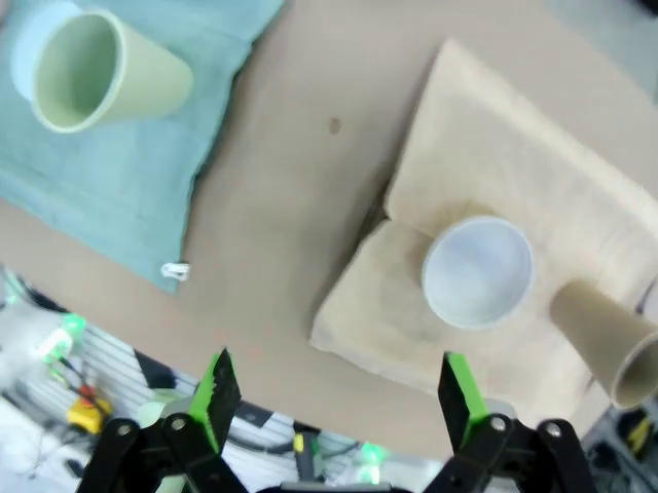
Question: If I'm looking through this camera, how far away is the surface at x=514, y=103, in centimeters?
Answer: I'd estimate 33.5cm.

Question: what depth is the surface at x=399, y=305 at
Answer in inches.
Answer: Close to 15.7in.

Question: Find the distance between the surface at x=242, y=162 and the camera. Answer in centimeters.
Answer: Approximately 36.5cm.

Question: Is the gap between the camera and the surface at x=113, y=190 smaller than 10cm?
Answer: no

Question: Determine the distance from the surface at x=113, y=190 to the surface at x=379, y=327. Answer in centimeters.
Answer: 33.4cm

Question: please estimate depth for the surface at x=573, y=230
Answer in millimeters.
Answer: The camera is 372mm from the surface at x=573, y=230.

